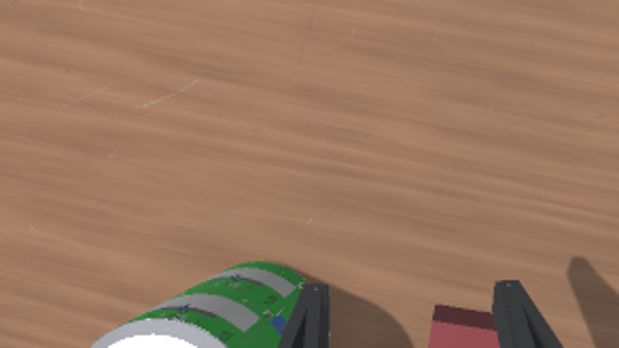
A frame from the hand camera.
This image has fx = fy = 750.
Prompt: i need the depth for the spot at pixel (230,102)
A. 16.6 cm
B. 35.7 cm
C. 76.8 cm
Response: B

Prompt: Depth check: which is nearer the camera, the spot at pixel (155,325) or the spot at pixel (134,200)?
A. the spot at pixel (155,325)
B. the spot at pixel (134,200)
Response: A

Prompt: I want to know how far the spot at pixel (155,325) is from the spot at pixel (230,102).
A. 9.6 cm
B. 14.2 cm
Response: B

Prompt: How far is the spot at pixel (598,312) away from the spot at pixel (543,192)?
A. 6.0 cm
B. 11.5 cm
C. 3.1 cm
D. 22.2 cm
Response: A

